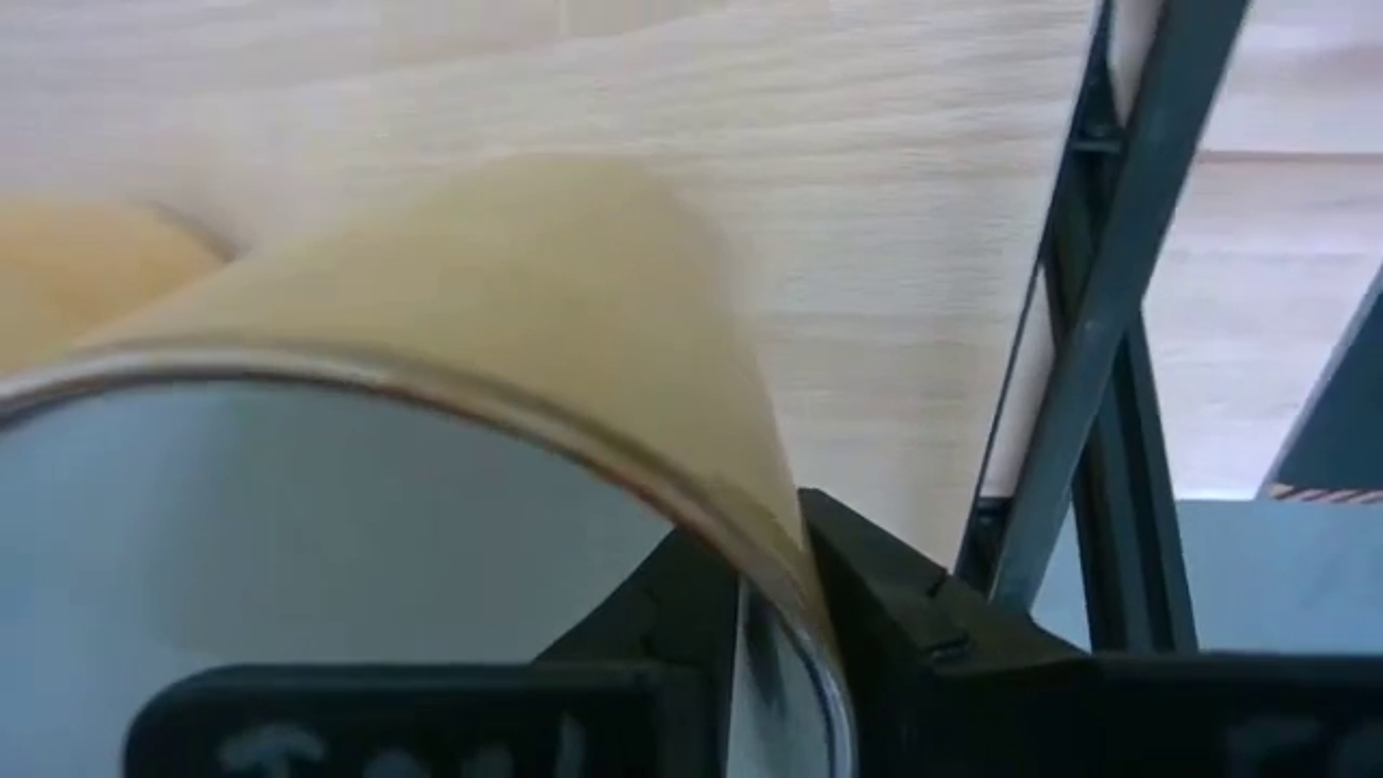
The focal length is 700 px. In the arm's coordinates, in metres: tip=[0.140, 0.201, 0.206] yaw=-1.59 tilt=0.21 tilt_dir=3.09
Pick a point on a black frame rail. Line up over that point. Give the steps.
Black frame rail: at (1096, 385)
Going straight down, the gripper lands at: (738, 298)
Error right in the picture ~ 0.073 m
Error up in the picture ~ -0.003 m
Picture right, in the arm's axes = (cos(yaw), sin(yaw)) = (cos(-1.59), sin(-1.59)) = (-0.019, -1.000)
Picture up, in the arm's axes = (-sin(yaw), cos(yaw)) = (1.000, -0.019)
Move = error right * picture right + error up * picture up = 0.073 * (-0.019, -1.000) + (-0.003) * (1.000, -0.019) = (-0.004, -0.073) m
New position = tip + move = (0.140, 0.201) + (-0.004, -0.073) = (0.136, 0.128) m
Length of the move = sqrt((-0.004)**2 + (-0.073)**2) = 0.073 m
Lined up before the move (within 0.02 m)? 0.073 >= 0.02, so no
